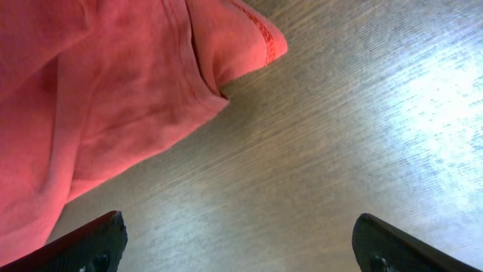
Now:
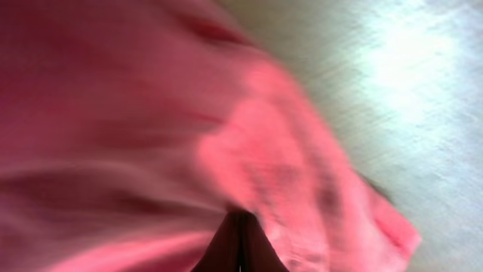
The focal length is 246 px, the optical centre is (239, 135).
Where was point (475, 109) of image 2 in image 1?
[384, 130]
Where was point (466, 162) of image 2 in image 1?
[398, 164]
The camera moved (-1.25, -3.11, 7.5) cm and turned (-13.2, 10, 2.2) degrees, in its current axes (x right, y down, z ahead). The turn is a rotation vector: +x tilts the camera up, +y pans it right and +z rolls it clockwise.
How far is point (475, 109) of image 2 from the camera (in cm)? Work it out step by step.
Match in image 1: (384, 130)
Lens distortion: small
With the camera's turn undone = (384, 130) rotated by (13.2, -10, -2.2) degrees = (333, 70)
Shift in x = 333 - 475 = -142 px
Pixels from centre = 333 - 239 = 94 px
Depth = (focal length * move right - pixels from centre * move ahead) / shift = (246 * (-1.25) - 94 * 7.5) / (-142) = (-307.5 - 705) / (-142) = -1012.5 / (-142) = 7.1 cm
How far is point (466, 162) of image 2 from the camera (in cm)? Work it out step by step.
Match in image 1: (398, 164)
Lens distortion: small
With the camera's turn undone = (398, 164) rotated by (13.2, -10, -2.2) degrees = (343, 102)
Shift in x = 343 - 466 = -123 px
Pixels from centre = 343 - 239 = 104 px
Depth = (focal length * move right - pixels from centre * move ahead) / shift = (246 * (-1.25) - 104 * 7.5) / (-123) = (-307.5 - 780) / (-123) = -1087.5 / (-123) = 8.8 cm
